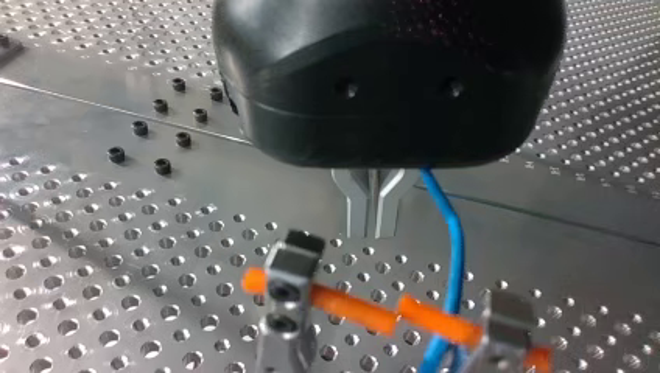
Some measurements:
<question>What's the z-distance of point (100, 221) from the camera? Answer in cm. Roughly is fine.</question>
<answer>~27 centimetres</answer>
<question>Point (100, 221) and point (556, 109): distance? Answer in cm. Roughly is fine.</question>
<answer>~39 centimetres</answer>
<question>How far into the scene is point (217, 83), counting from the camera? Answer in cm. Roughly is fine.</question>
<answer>~38 centimetres</answer>
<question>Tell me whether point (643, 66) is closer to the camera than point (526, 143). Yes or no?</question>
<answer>no</answer>
